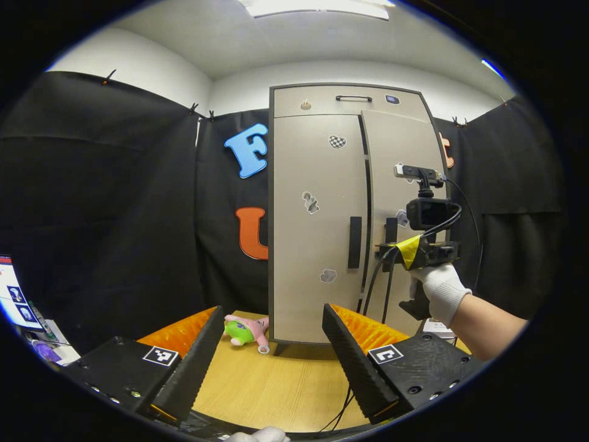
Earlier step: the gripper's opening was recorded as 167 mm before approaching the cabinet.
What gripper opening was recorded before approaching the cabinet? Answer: The recorded gripper opening was 167 mm.
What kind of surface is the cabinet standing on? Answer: It is standing on a light wooden surface.
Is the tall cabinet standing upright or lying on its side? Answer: The tall cabinet is standing upright.
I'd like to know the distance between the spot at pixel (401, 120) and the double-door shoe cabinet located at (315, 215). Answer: 439mm
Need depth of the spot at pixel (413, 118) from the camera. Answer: 454mm
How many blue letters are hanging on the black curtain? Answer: One blue letter.
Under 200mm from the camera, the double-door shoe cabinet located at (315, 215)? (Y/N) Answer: N
